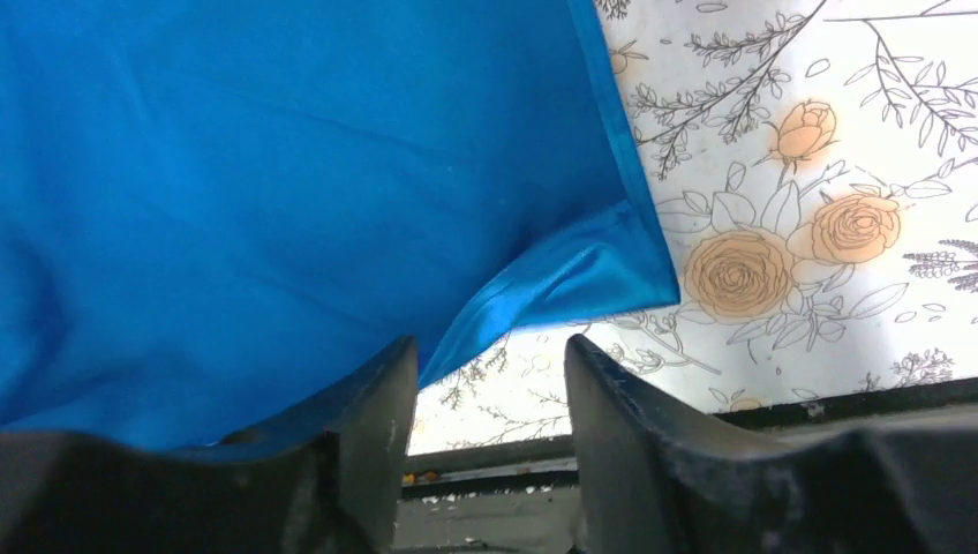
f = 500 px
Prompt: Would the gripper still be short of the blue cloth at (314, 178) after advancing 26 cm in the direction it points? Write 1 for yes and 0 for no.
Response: 0

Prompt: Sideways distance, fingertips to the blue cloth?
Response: 8.5 cm to the left

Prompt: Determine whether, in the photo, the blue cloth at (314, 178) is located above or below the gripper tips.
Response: above

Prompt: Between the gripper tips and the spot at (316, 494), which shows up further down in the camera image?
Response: the spot at (316, 494)

